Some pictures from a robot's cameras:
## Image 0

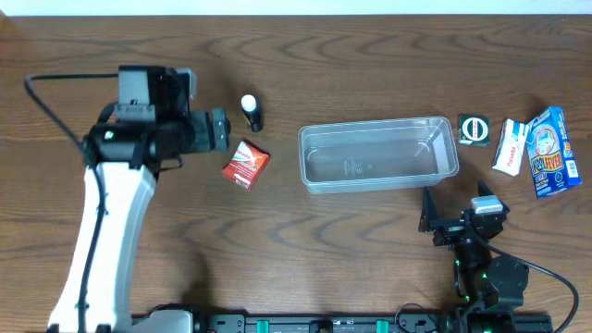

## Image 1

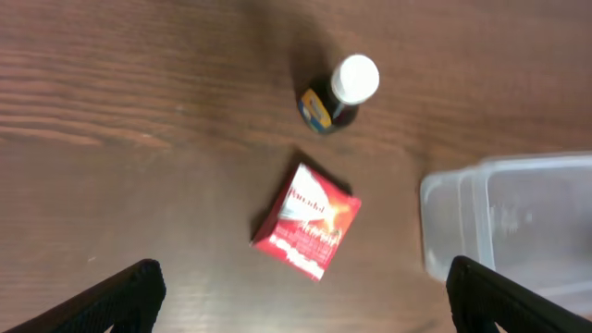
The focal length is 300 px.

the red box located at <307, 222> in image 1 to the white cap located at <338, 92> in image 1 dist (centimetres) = 11.7
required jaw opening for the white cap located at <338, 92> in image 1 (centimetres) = 3.4
